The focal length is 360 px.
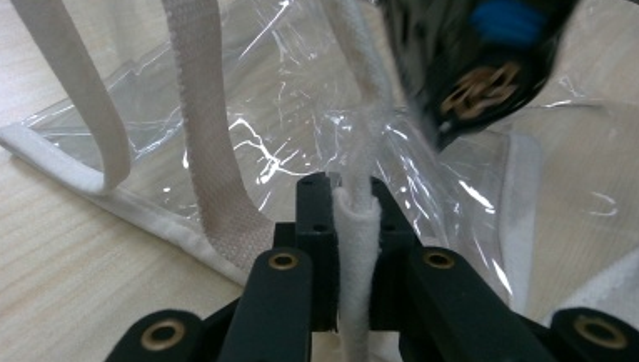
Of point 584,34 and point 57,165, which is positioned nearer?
point 57,165

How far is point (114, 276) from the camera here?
4.93 inches

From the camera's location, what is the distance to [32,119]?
162 millimetres

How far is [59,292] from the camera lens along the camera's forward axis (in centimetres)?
11.9

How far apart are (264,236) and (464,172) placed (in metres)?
0.114

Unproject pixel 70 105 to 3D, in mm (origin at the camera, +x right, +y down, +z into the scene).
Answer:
(-121, -37, 170)

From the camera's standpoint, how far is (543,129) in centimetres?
21.9

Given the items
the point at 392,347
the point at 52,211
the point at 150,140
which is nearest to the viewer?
the point at 392,347

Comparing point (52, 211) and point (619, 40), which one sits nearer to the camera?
point (52, 211)

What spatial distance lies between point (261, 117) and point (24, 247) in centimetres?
11.3

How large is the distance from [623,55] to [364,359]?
1.146ft

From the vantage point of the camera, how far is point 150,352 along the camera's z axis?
0.052 meters

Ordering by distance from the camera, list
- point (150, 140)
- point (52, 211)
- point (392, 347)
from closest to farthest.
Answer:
1. point (392, 347)
2. point (52, 211)
3. point (150, 140)

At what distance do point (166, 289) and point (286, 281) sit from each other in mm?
80

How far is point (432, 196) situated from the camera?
0.564 ft

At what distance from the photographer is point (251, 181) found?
160 mm

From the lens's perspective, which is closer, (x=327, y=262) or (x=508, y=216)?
(x=327, y=262)

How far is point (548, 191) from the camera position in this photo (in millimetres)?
186

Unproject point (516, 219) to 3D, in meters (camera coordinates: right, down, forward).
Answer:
(0.091, 0.018, 0.170)

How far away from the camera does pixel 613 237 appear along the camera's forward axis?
174 mm

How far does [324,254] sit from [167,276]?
78 mm

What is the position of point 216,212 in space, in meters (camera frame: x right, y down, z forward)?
(-0.032, 0.010, 0.112)
